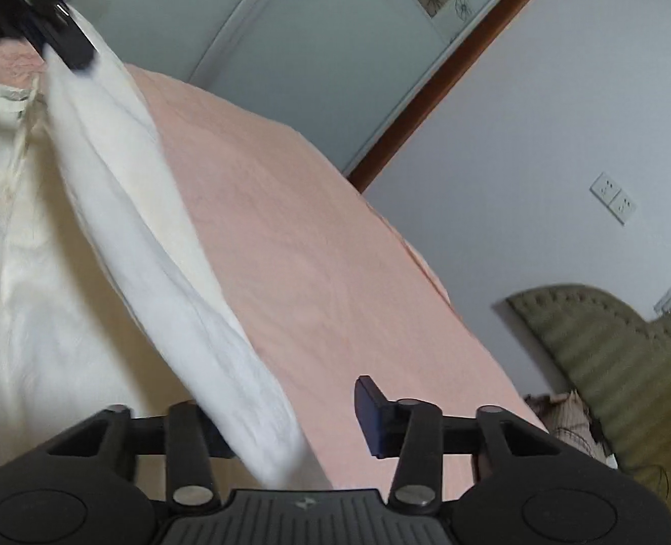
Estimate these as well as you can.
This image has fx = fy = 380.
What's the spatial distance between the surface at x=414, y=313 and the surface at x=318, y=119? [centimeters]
I get 95 centimeters.
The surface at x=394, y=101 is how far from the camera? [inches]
It's 52 inches away.
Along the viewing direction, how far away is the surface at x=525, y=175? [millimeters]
Around 1177 millimeters.
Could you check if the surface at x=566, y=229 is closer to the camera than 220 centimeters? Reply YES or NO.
YES
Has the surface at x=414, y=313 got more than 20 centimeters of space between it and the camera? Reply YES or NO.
YES
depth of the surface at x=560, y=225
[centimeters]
It's about 109 centimeters away.
